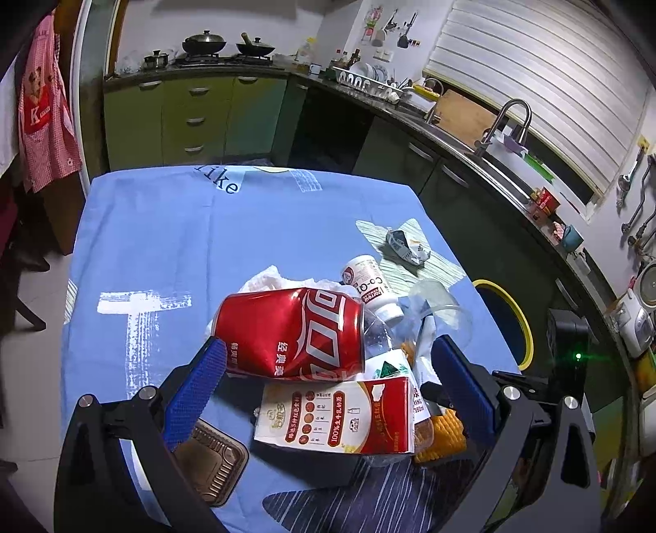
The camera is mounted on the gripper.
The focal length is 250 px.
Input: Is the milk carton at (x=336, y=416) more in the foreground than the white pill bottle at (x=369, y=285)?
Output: Yes
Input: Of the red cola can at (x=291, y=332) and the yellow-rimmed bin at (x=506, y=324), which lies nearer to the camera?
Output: The red cola can
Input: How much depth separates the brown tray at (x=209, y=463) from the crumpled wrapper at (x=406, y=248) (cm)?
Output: About 22.1 centimeters
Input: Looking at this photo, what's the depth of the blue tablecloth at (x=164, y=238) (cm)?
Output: About 27.8 centimeters
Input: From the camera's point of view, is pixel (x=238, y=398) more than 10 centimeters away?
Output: Yes
